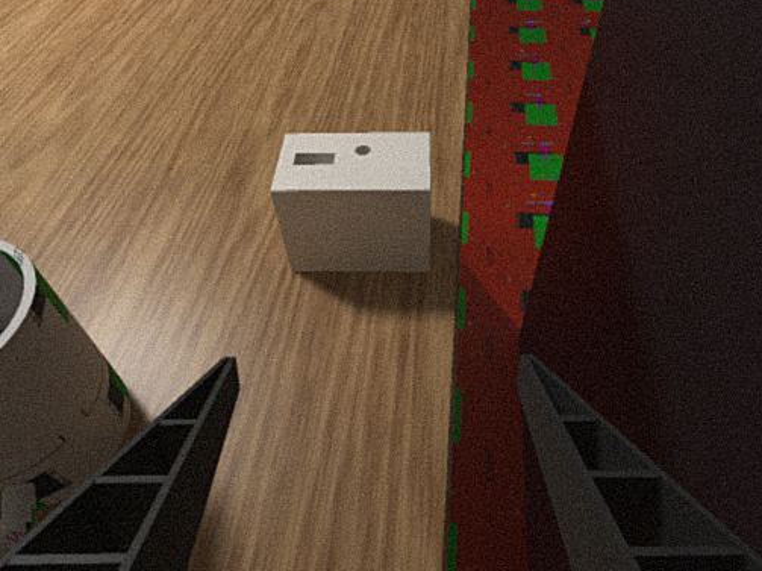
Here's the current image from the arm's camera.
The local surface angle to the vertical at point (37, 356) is 0 deg.
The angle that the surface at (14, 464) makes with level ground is 89 deg.
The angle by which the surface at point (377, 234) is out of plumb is 0 deg.
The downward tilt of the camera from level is 50 deg.
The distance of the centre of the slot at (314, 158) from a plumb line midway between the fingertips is 14 centimetres.
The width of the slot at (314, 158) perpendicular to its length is 1 centimetre.
